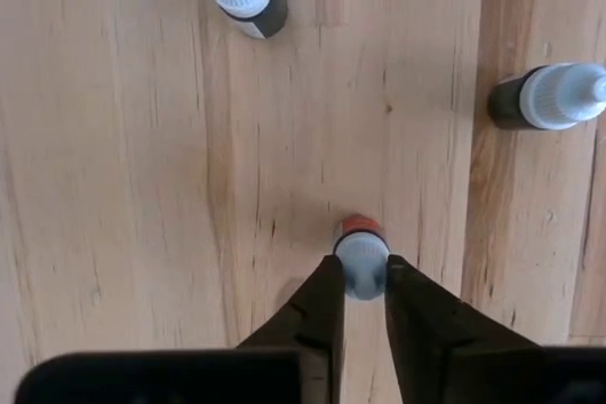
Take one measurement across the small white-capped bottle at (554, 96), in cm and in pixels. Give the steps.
Real size: about 1.7 cm
Endpoints: (554, 64), (554, 129)
Size in the image = 129 - 64 = 65 px
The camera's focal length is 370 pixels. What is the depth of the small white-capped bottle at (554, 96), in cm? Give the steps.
Distance = focal length * real size / size in the image = 370 * 1.7 / 65 = 9.7 cm
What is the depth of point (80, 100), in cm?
13.8
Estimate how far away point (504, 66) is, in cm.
12.9
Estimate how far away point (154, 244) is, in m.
0.146
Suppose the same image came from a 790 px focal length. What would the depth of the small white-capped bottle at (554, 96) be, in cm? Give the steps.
Distance = focal length * real size / size in the image = 790 * 1.7 / 65 = 20.7 cm
